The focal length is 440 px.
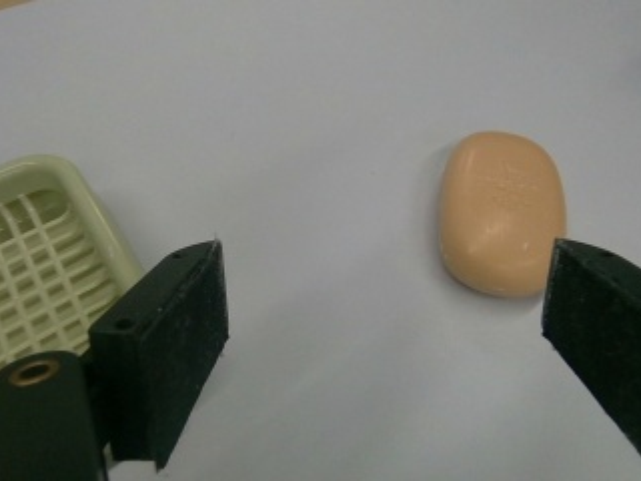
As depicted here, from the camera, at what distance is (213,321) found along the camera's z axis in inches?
3.50

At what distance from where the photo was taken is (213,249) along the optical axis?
9.2cm

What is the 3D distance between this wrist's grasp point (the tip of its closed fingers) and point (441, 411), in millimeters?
85

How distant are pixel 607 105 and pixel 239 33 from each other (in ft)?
0.801

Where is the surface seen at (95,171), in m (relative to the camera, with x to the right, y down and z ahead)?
(-0.116, -0.036, 0.229)

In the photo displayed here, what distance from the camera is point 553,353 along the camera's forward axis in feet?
0.583

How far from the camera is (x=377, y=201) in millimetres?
220

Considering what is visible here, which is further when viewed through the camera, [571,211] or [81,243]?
[571,211]

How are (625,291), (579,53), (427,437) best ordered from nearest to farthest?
(625,291)
(427,437)
(579,53)

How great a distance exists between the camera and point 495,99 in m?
0.265

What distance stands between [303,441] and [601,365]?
4.47 inches

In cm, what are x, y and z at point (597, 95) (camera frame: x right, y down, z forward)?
(17.8, -9.3, 26.9)

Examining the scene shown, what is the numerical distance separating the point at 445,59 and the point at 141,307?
0.904 feet

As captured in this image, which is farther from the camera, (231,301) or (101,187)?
(101,187)

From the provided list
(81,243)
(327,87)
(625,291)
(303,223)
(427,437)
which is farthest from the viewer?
(327,87)

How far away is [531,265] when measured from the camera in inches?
7.00

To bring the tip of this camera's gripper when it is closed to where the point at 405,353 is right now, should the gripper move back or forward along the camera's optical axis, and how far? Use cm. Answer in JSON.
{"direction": "forward", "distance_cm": 6.5}

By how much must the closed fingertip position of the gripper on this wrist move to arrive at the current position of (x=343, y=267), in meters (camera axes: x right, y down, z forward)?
(-0.004, 0.005, 0.087)

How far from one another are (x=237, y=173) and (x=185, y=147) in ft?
0.115

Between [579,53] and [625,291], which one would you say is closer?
[625,291]

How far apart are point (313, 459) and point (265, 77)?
217mm

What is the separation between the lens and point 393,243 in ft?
0.679

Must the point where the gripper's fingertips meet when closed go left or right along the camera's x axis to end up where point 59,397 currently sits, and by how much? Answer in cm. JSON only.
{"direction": "left", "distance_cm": 5.0}

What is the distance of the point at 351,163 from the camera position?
0.234 metres

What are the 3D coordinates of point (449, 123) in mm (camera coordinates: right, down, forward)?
(76, -69, 252)

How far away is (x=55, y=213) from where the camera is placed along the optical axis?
0.196m

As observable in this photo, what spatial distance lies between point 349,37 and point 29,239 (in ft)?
0.746
